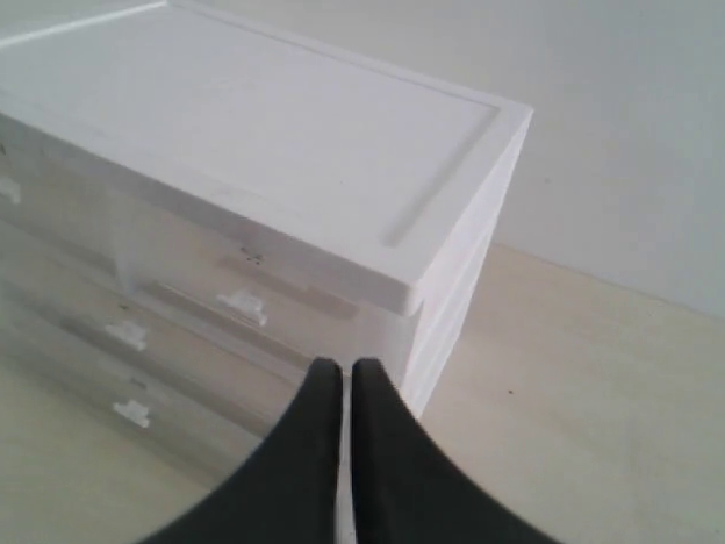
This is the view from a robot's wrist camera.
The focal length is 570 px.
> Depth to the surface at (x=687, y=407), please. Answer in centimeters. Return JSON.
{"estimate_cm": 52.7}
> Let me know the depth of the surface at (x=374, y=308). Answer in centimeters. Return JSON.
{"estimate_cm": 25.8}
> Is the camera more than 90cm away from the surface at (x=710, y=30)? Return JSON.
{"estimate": false}
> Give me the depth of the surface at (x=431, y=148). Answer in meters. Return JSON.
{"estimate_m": 0.345}
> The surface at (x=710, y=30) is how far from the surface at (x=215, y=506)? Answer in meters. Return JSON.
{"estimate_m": 0.570}
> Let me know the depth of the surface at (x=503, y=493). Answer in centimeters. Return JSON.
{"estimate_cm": 43.3}
